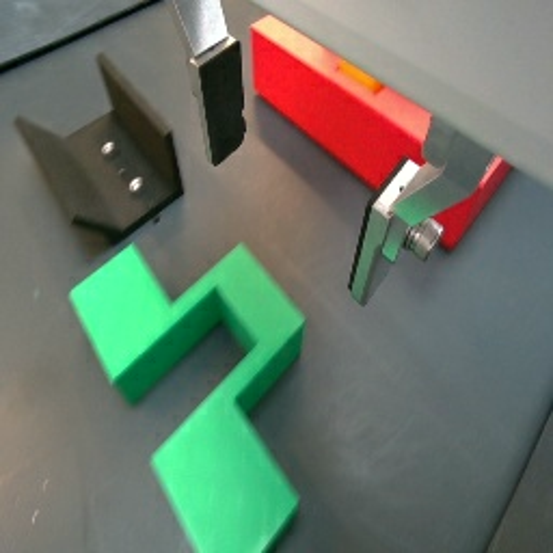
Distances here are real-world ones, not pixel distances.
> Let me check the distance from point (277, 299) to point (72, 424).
It comes to 137 mm.
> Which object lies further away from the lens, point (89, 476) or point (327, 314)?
Looks like point (327, 314).
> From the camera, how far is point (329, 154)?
313 mm from the camera.
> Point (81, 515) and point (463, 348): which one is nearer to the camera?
I'd say point (81, 515).
